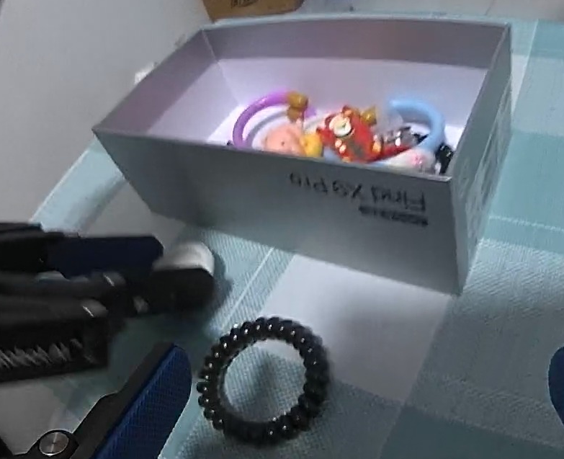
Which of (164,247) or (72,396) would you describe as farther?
(164,247)

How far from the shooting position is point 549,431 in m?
0.11

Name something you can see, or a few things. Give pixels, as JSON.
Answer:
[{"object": "black coiled hair tie", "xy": [263, 381]}]

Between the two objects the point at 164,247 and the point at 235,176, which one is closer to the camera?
the point at 235,176

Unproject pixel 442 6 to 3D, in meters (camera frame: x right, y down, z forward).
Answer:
(0.430, -0.635, 1.082)

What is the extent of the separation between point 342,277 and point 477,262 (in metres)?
0.05

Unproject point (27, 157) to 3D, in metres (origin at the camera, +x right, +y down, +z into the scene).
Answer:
(-0.593, -0.156, 0.891)

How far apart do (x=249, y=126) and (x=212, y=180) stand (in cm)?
9.6

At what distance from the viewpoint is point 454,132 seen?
19.7 cm

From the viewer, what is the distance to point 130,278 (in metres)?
0.15

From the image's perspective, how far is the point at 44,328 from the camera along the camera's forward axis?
10.2 cm

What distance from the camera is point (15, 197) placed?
2.922 feet

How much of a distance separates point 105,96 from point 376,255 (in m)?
1.04

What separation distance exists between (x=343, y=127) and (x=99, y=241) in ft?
0.39

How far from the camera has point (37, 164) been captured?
3.017 ft

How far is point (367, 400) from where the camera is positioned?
139 millimetres

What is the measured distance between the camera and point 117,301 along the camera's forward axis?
13.5 cm
